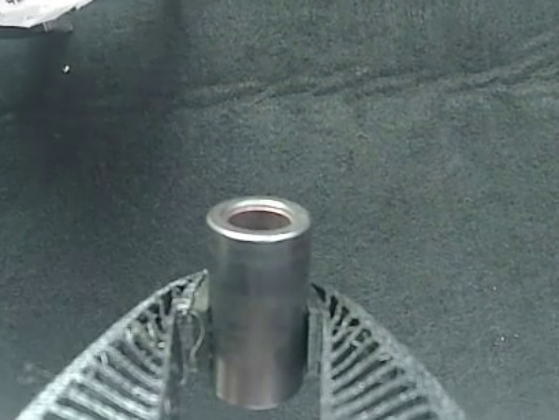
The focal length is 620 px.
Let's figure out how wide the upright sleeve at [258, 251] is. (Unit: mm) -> 18 mm
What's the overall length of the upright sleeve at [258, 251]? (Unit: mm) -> 41 mm
